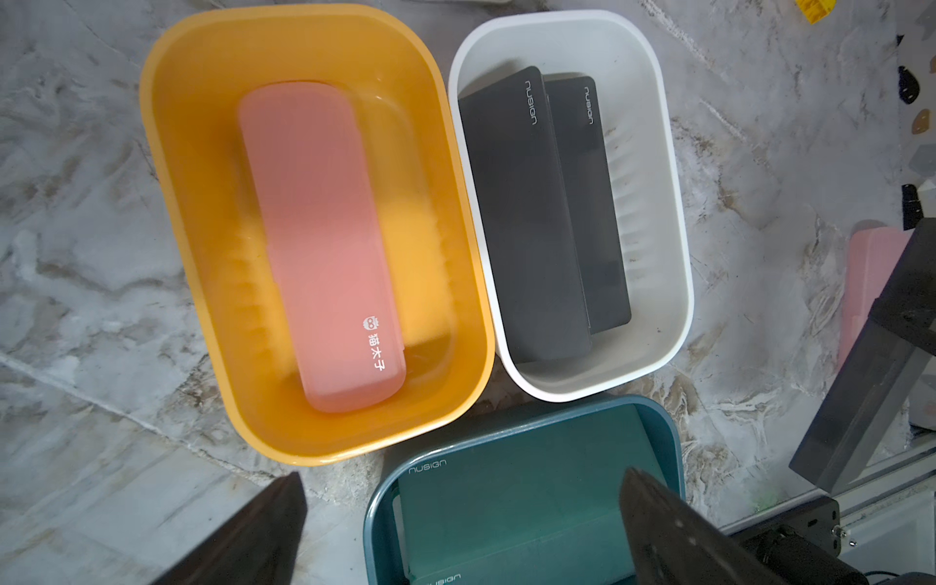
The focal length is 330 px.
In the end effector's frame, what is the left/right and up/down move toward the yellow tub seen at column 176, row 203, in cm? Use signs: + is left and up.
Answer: (+15.3, +5.4)
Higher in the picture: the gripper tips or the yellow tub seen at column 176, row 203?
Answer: the yellow tub seen at column 176, row 203
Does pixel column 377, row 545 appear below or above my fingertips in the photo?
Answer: below
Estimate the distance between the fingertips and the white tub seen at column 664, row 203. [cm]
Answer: 25.7
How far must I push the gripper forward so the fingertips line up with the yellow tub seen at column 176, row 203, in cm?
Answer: 11.7
